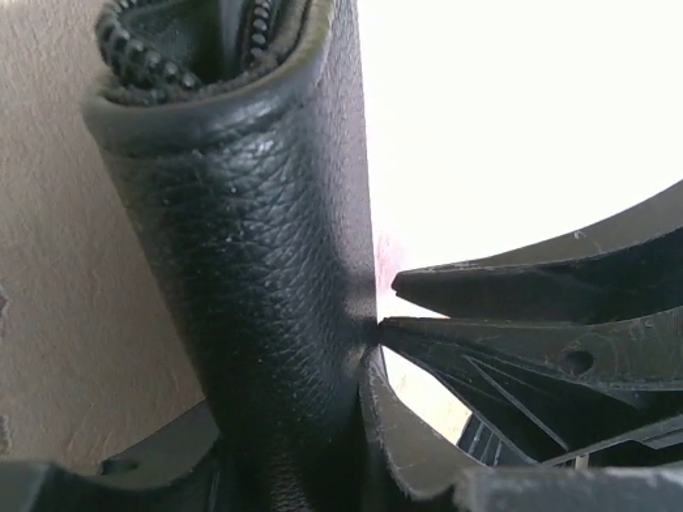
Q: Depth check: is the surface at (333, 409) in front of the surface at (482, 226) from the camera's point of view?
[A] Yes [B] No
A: A
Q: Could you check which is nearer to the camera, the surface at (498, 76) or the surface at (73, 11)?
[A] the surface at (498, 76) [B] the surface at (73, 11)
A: B
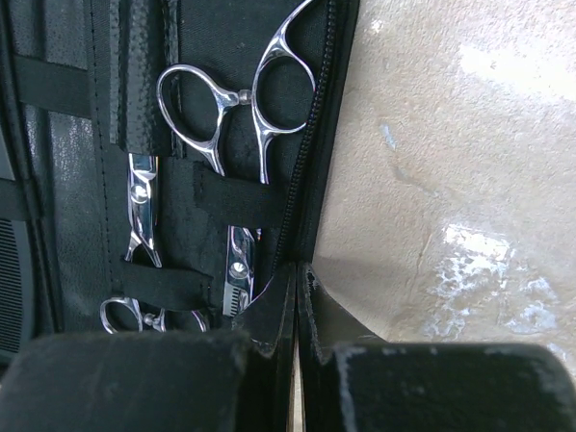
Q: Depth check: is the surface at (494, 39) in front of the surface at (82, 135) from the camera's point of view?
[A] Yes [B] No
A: A
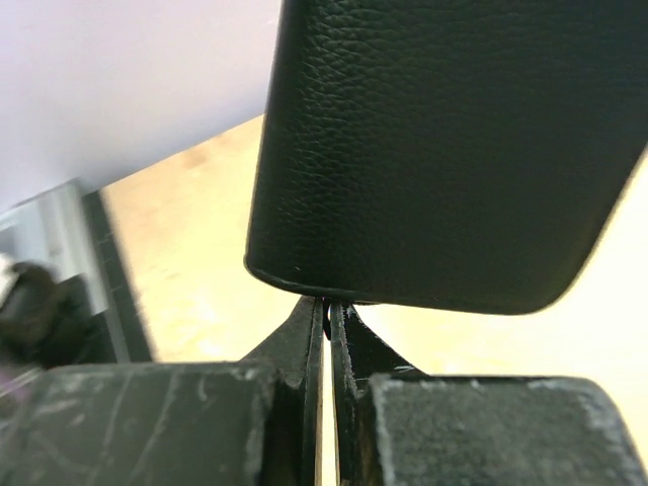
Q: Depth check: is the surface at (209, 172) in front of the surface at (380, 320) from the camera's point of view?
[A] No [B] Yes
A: A
